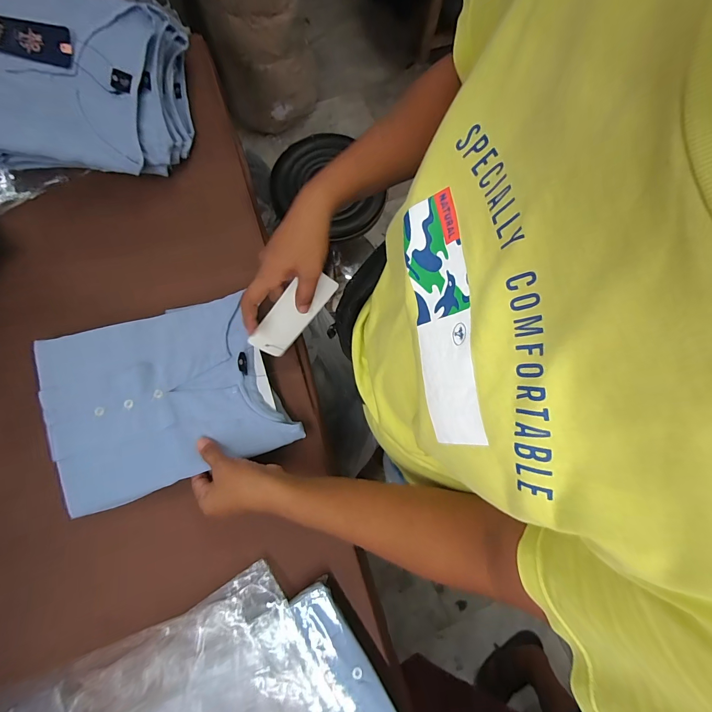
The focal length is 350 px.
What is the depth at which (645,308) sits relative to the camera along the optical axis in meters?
0.124

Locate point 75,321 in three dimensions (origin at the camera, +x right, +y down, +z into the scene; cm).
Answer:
(-40.5, -5.0, 50.5)

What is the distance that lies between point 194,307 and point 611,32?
0.459 m

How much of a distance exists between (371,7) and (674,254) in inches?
87.58

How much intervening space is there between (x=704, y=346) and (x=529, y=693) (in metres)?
1.580

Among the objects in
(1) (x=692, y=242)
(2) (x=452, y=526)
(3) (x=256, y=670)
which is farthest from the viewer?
(3) (x=256, y=670)

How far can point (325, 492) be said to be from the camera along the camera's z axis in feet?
1.111

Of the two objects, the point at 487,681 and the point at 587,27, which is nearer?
the point at 587,27

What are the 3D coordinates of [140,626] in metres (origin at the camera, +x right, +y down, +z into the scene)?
(-0.225, 0.283, 0.367)

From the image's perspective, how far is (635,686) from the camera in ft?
0.533

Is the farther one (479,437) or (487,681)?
(487,681)

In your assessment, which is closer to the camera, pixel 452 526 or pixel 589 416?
pixel 589 416

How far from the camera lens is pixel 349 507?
0.324 metres

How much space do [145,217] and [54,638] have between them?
20.50 inches

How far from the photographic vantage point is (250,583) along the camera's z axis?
391 mm

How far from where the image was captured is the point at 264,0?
42.06 inches

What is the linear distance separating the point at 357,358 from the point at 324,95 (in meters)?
1.647

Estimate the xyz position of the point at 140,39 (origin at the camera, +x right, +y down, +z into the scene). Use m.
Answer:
(-0.292, -0.429, 0.474)

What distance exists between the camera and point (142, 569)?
40.1 cm

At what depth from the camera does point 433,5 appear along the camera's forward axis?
140.8 cm

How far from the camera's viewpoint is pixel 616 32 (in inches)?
5.33

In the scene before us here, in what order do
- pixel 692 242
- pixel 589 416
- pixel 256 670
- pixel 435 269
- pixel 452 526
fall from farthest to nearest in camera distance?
1. pixel 256 670
2. pixel 452 526
3. pixel 435 269
4. pixel 589 416
5. pixel 692 242

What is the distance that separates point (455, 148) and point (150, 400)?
1.341 feet
